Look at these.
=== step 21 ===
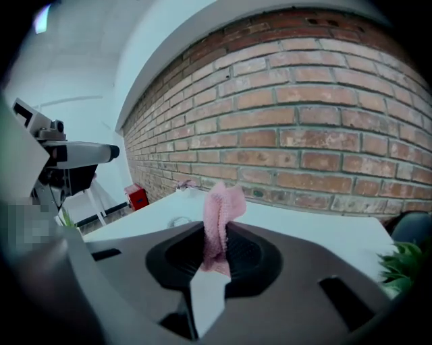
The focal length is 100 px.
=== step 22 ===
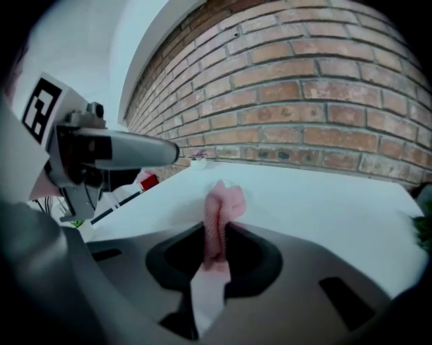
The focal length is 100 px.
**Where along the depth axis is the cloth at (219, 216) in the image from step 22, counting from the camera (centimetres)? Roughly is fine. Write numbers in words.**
Nine centimetres.

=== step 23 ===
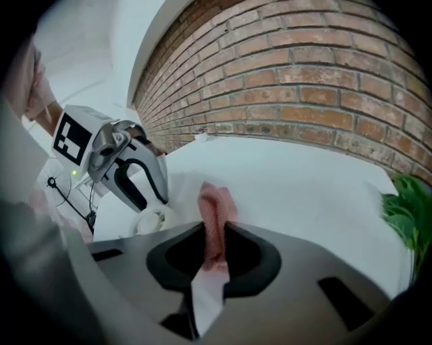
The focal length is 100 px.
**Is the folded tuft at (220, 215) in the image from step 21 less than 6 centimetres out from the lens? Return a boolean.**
False

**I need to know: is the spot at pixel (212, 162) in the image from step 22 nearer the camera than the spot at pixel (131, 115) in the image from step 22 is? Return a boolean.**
True

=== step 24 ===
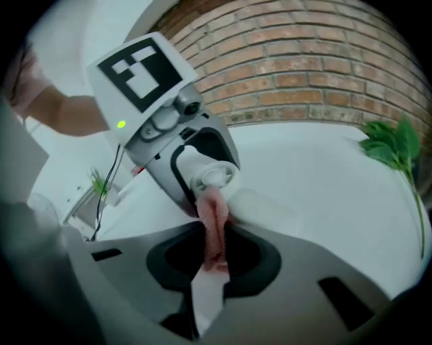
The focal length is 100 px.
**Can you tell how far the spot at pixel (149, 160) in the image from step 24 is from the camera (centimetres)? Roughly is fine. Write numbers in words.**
Nine centimetres.

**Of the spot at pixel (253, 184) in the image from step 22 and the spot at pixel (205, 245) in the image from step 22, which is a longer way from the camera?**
The spot at pixel (253, 184) in the image from step 22.

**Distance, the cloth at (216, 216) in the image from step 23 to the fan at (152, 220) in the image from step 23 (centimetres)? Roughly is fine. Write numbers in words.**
Ten centimetres.

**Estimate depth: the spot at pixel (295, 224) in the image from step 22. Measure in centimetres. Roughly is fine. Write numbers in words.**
Twelve centimetres.

